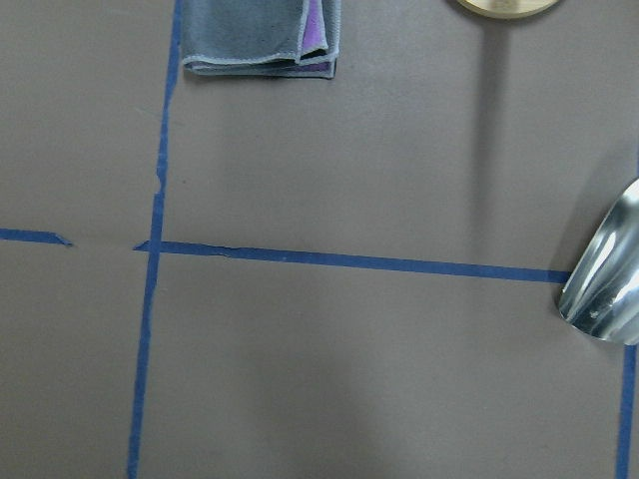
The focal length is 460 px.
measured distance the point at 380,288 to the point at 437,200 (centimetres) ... 8.9
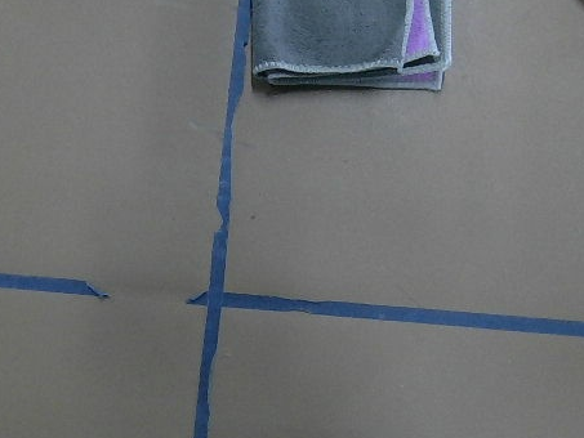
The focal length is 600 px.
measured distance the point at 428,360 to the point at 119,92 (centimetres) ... 28.2
